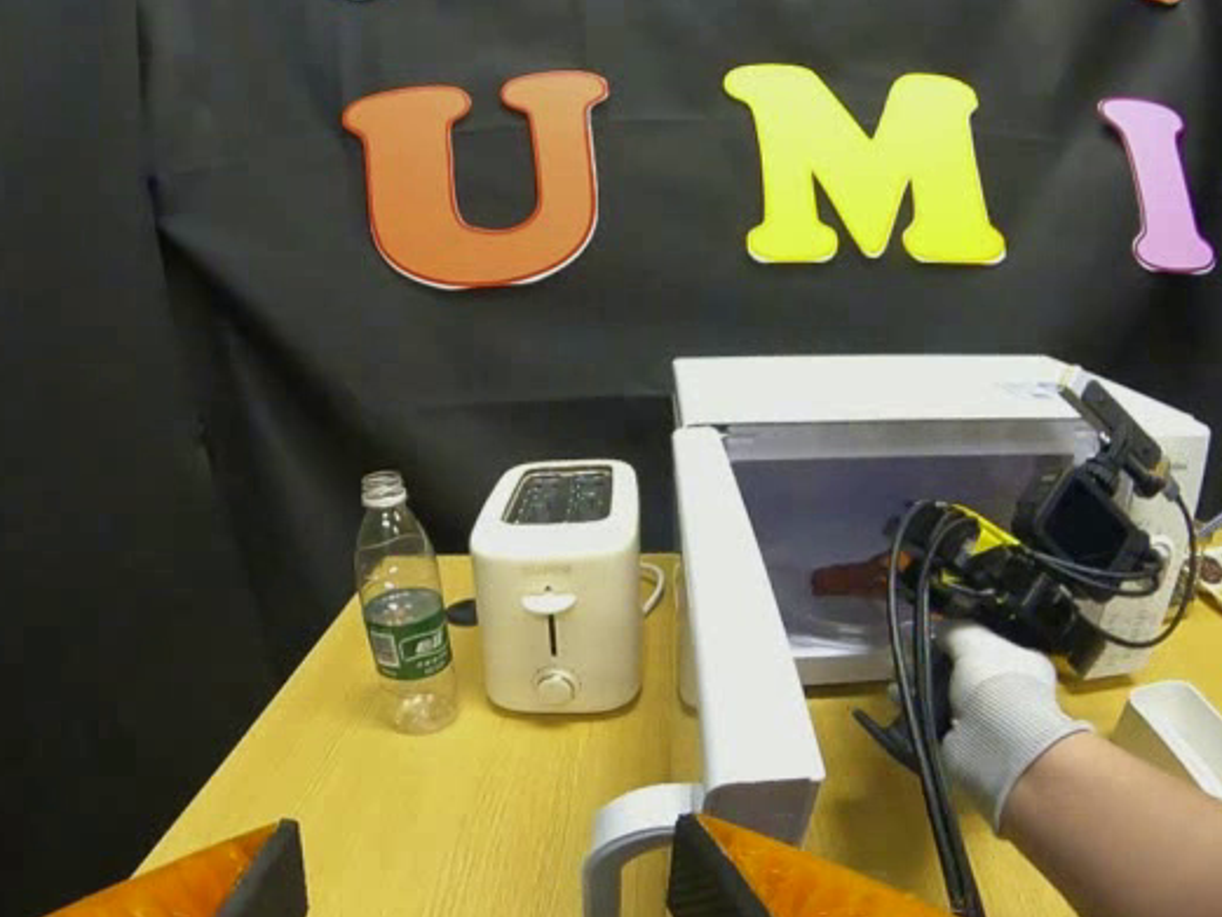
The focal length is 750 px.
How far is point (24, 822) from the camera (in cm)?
66.2
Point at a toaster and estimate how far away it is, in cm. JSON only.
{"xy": [559, 514], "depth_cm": 56.0}
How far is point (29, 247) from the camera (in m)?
0.623
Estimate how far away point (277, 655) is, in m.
1.000
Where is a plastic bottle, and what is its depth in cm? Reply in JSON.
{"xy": [402, 596], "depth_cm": 50.4}
